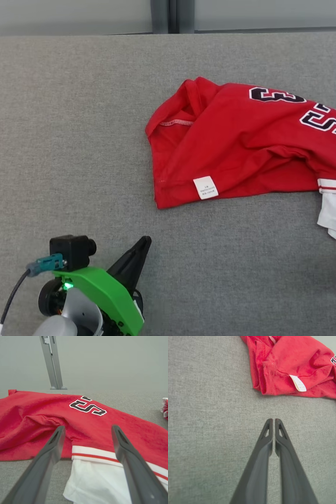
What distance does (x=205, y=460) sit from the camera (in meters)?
0.112

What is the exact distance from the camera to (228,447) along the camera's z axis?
0.403 feet

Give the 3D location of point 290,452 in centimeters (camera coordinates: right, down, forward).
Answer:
(2.4, 2.0, 6.8)

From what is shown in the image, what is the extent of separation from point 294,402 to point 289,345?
9.4 cm

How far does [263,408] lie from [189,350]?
11.1cm

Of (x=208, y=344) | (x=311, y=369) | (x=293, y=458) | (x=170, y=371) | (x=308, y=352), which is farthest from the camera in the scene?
(x=311, y=369)

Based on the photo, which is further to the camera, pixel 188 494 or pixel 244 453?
pixel 244 453

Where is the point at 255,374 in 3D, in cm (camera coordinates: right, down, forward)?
(0.6, -6.4, 15.7)

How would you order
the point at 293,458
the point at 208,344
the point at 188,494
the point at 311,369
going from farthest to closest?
the point at 311,369, the point at 208,344, the point at 188,494, the point at 293,458

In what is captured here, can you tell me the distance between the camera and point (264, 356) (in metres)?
0.154

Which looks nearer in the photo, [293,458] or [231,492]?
[293,458]

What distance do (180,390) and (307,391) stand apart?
0.193 meters

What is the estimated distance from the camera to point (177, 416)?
113 millimetres

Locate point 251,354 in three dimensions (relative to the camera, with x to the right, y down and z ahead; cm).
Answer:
(0.0, -9.6, 16.4)

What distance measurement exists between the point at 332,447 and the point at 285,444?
18.1cm

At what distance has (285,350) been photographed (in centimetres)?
16.5

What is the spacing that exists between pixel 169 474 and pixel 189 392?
2.99 inches

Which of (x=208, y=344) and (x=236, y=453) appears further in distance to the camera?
(x=208, y=344)

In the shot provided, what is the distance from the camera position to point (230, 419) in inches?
5.21

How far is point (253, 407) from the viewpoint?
0.148m

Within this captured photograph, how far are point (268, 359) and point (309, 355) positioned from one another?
0.094m

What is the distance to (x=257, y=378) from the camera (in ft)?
0.511

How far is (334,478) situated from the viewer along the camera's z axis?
0.179 metres
